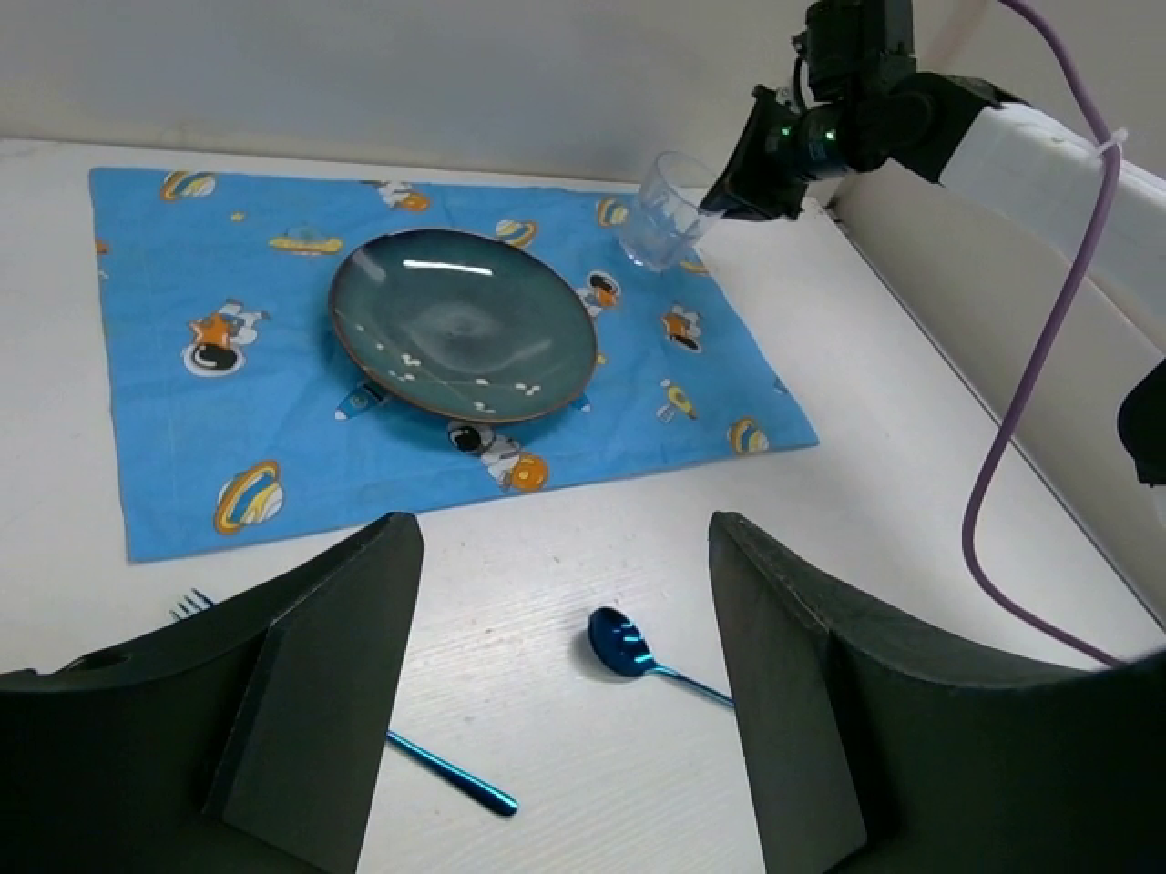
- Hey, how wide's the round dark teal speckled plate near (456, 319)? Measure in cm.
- Best guess: 21.3 cm.
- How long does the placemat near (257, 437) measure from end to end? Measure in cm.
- Around 55.0 cm long.
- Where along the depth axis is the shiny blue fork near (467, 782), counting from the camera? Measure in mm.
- Its depth is about 390 mm.
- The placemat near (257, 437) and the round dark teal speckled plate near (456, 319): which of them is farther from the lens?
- The more distant is the round dark teal speckled plate.
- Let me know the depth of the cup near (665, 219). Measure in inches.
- Close to 27.5 in.
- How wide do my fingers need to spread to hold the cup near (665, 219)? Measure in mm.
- I'd put it at 77 mm.
